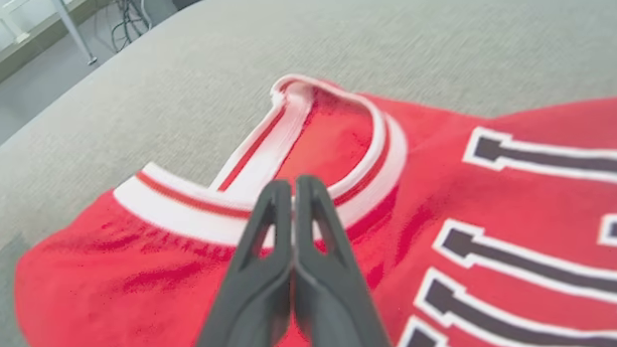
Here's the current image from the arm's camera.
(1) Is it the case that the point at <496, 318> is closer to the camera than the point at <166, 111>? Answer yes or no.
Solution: yes
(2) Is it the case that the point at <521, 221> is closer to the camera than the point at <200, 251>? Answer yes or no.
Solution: yes
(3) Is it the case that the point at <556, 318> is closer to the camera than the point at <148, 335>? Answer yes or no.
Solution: yes
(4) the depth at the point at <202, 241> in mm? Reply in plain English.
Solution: The point at <202, 241> appears at a camera distance of 169 mm.
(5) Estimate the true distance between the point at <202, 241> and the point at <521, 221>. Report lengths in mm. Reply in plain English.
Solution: As the crow flies, the point at <202, 241> to the point at <521, 221> is 98 mm.
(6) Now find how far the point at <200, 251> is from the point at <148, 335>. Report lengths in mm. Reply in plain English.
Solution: The distance from the point at <148, 335> to the point at <200, 251> is 29 mm.
